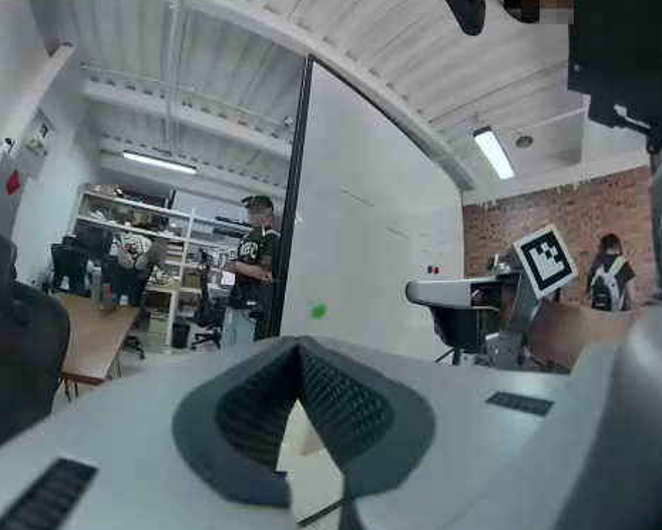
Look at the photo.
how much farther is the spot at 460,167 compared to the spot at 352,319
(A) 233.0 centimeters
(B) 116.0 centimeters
A
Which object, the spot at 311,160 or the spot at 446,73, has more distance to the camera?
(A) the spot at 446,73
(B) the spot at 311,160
A
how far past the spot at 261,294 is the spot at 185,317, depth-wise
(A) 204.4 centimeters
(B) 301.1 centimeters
B
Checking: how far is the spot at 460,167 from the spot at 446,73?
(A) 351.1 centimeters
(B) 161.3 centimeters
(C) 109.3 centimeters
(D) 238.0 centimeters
B
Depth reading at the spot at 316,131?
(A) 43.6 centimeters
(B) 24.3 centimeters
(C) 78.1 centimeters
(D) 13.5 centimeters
A
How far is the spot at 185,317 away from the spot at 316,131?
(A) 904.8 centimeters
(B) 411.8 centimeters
B
